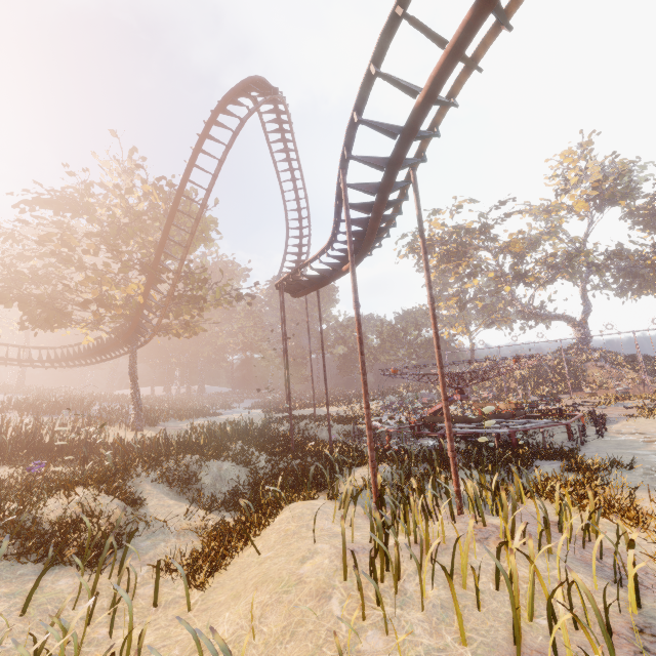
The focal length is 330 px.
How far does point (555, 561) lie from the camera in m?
5.83

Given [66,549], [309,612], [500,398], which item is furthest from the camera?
[500,398]

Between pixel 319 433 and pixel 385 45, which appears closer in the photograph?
pixel 385 45

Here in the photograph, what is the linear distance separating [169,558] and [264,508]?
8.59 feet

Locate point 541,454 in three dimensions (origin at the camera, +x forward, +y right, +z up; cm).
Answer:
(1351, 880, -521)

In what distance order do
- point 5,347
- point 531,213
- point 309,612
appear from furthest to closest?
point 5,347
point 531,213
point 309,612

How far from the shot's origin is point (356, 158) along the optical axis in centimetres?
850

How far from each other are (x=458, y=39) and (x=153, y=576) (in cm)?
1240

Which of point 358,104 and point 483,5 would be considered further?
point 358,104

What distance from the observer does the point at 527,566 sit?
5660 millimetres

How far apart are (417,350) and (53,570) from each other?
72.2m

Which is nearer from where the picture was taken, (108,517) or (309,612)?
(309,612)

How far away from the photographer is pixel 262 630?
464 centimetres

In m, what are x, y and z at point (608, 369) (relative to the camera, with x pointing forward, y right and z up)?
(38.78, 33.15, -4.91)

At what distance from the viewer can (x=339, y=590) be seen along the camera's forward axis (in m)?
4.98

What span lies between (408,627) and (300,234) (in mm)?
29220

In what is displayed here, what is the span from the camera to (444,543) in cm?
635

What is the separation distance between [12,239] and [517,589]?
2909 centimetres

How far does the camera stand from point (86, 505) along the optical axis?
8.22 metres

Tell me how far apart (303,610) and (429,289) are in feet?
24.2

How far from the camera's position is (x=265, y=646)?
4.38m

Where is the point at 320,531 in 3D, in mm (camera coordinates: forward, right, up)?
(7520, -176, -4664)

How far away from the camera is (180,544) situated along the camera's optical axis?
7.73 m
